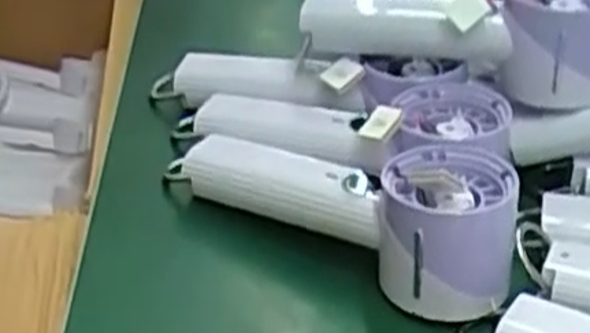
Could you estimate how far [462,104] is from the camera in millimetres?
494

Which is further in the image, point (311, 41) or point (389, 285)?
point (311, 41)

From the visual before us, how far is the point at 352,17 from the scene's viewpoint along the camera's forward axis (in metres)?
0.497

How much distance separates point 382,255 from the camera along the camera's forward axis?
43.8 cm

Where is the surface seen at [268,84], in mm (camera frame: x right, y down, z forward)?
(-15, -48, 540)

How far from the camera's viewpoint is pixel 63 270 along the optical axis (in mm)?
462

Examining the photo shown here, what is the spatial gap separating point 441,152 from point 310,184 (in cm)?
7.1

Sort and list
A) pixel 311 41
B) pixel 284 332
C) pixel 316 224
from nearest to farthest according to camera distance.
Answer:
1. pixel 284 332
2. pixel 316 224
3. pixel 311 41

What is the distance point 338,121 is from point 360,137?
0.028m

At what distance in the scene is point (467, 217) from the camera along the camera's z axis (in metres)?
0.406

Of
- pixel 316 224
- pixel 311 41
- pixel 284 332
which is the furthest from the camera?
pixel 311 41

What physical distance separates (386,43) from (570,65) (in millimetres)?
99

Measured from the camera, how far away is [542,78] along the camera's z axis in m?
0.486

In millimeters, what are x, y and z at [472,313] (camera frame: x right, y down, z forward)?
(82, 68, 421)

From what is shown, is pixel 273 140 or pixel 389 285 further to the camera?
pixel 273 140

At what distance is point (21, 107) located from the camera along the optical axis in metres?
0.837

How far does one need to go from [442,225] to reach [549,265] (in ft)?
0.201

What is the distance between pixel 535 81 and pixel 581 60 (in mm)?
26

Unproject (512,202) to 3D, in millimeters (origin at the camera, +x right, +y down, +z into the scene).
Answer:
(97, 16, 408)

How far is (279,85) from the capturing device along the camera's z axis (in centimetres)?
53.8

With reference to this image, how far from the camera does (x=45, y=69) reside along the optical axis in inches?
34.96

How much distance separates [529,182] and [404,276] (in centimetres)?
14.3

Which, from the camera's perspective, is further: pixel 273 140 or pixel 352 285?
pixel 273 140
